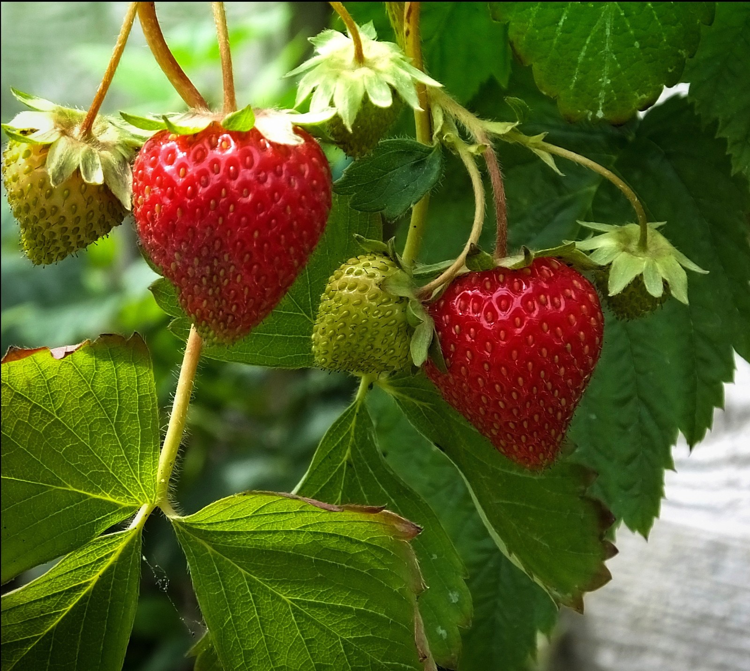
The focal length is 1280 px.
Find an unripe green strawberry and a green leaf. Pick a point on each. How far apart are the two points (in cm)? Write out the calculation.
Unripe green strawberry: at (362, 320), depth ~ 20.2 cm
Green leaf: at (520, 499), depth ~ 23.9 cm
Difference in the image plane ~ 4.4 cm
Depth difference = 23.9 - 20.2 = 3.7 cm
Straight-line distance = sqrt(difference in the image plane**2 + depth difference**2) = sqrt(4.4**2 + 3.7**2) = 5.7 cm
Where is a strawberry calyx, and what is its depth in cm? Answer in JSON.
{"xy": [234, 122], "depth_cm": 19.2}
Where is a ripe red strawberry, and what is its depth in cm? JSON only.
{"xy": [230, 220], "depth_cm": 19.4}
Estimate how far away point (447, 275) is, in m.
0.207
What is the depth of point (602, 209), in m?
0.277
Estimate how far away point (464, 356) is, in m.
0.208
